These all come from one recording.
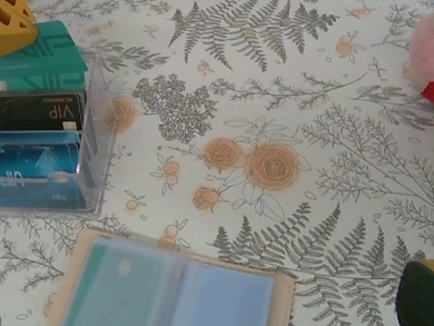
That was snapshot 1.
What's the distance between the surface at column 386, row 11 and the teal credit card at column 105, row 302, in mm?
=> 340 mm
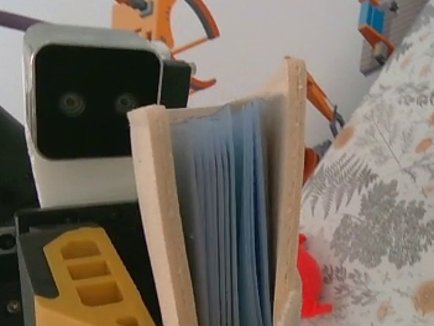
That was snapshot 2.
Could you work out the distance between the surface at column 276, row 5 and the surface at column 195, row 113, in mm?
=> 691 mm
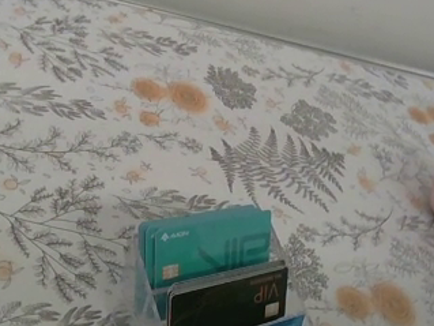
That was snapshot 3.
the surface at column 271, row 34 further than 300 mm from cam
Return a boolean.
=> true
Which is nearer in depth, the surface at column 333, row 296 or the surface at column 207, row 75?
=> the surface at column 333, row 296
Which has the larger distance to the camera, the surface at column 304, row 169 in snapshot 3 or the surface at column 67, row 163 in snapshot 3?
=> the surface at column 304, row 169 in snapshot 3
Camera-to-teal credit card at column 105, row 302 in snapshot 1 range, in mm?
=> 304 mm
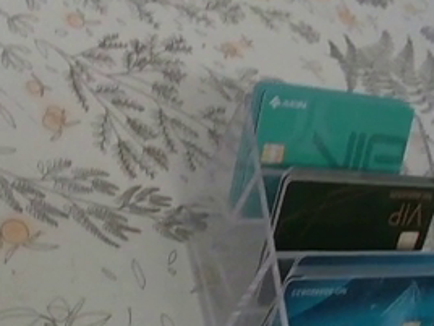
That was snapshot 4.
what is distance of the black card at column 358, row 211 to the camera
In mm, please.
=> 281 mm
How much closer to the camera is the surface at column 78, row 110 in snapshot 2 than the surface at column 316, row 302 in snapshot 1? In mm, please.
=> 122 mm
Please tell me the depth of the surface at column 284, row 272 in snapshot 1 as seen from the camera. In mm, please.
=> 311 mm
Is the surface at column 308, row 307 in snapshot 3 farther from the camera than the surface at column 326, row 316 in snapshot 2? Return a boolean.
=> false
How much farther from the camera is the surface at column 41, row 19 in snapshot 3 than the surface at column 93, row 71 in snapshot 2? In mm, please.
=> 318 mm
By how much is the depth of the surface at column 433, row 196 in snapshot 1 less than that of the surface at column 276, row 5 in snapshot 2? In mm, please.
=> 418 mm
